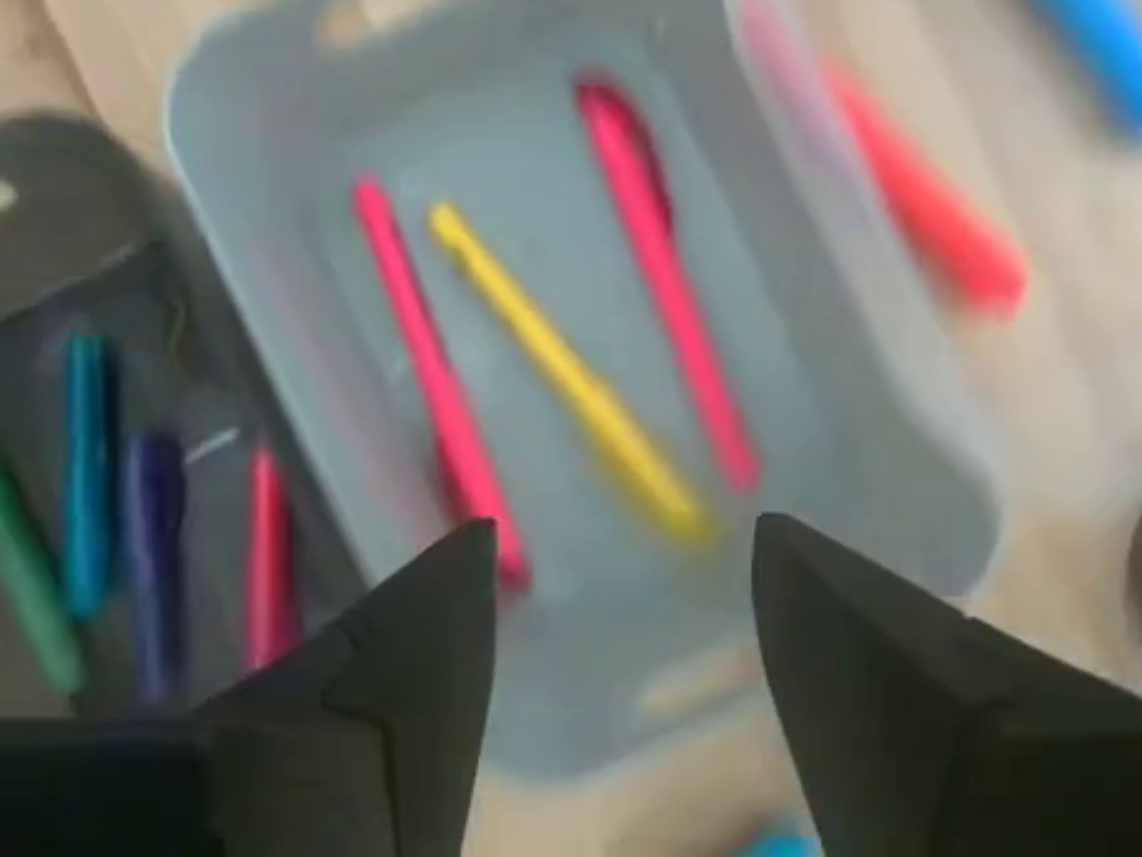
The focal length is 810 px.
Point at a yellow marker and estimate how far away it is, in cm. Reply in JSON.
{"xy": [562, 369], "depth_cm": 25.4}
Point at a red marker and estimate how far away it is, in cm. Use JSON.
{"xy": [915, 199], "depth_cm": 24.9}
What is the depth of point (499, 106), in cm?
26.0
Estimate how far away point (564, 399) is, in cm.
26.2
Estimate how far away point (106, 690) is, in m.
0.267
